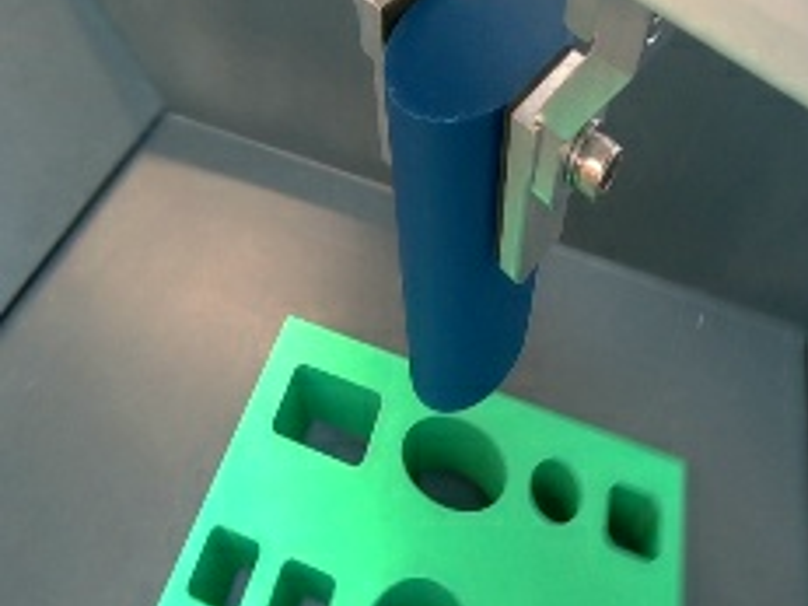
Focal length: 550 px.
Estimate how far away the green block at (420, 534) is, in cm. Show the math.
Physical size ≈ 23.8 cm
Opposite edges: (190, 534), (680, 534)
Size in pixels = 680 - 190 = 490 px
Distance = focal length · physical size / size in pixels = 550 · 23.8 / 490 = 26.7 cm
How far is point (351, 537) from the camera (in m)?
0.262
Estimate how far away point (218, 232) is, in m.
0.417
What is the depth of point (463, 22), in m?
0.123
